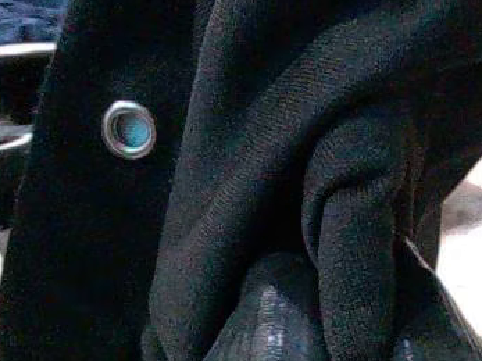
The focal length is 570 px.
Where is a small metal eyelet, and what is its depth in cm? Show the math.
Pixel: (129, 127)
Endpoints: (129, 102), (129, 158)
Apparent size = 158 - 102 = 56 px
Actual size ≈ 1.2 cm
Distance = focal length * actual size / apparent size = 570 * 1.2 / 56 = 12.2 cm
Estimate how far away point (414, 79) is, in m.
0.08
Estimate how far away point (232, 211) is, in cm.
8.1
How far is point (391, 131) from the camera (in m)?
0.07
